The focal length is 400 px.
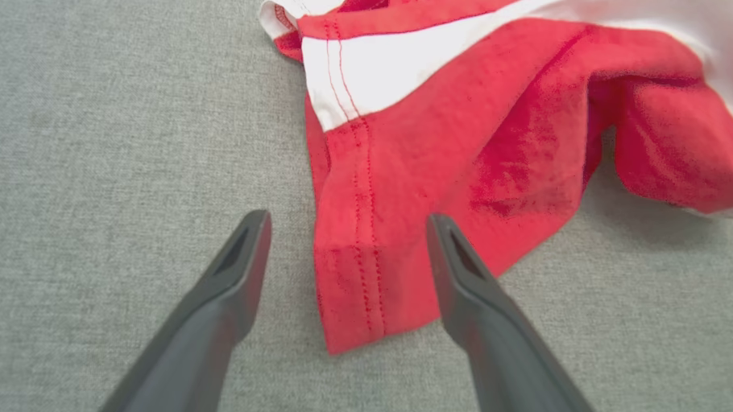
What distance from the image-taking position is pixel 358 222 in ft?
0.435

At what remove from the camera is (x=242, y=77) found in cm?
18.6

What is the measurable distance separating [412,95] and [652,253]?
0.454ft

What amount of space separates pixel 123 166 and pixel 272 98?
7.2 cm

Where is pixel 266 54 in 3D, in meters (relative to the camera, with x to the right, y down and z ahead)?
(-0.052, -0.079, 0.200)

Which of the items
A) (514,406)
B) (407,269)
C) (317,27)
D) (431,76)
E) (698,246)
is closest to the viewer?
(514,406)

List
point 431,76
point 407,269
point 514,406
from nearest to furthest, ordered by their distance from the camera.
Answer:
point 514,406
point 407,269
point 431,76

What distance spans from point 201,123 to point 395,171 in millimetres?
89

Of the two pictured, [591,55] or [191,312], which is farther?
[591,55]

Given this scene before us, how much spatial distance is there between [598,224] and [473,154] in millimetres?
90

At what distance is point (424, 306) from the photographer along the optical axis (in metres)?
0.140

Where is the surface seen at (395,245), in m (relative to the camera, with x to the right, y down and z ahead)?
(0.009, 0.013, 0.132)

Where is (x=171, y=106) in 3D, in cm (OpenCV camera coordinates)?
(-8.6, -4.4, 16.7)

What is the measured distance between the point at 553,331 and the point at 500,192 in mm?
59

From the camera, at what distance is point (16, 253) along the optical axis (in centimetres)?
12.1

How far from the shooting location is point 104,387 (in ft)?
0.370

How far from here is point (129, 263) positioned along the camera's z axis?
13.0cm

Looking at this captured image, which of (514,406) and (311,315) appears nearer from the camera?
(514,406)

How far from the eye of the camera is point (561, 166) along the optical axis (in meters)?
0.156

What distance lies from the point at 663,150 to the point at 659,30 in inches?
1.91

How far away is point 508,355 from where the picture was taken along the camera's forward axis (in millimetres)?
70

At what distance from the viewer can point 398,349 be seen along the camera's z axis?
142mm

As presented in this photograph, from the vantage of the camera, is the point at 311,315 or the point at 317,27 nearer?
the point at 311,315
